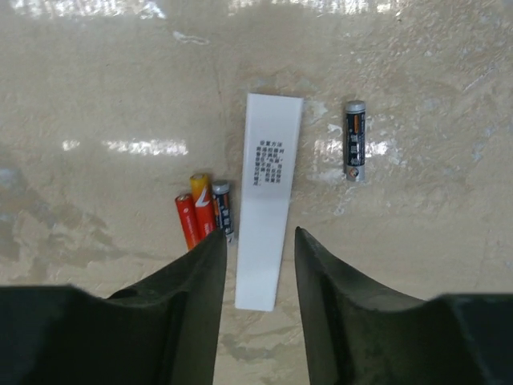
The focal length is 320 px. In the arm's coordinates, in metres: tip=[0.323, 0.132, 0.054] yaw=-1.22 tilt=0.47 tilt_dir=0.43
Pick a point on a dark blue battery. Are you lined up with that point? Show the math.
Dark blue battery: at (220, 186)
Where the gripper would land: (263, 200)
Offset right in the picture ≈ -0.025 m
Offset up in the picture ≈ 0.010 m
Picture right, in the arm's axes = (cos(yaw), sin(yaw)) = (cos(-1.22), sin(-1.22)) = (0.344, -0.939)
Picture up, in the arm's axes = (-sin(yaw), cos(yaw)) = (0.939, 0.344)
Move = offset right × picture right + offset up × picture up = -0.025 × (0.344, -0.939) + 0.010 × (0.939, 0.344) = (0.001, 0.027) m
Goal = tip + move = (0.323, 0.132) + (0.001, 0.027) = (0.324, 0.159) m
Length of the move = √(0.001² + 0.027²) = 0.027 m
Lined up (within 0.02 m)? 0.027 ≥ 0.02, so no
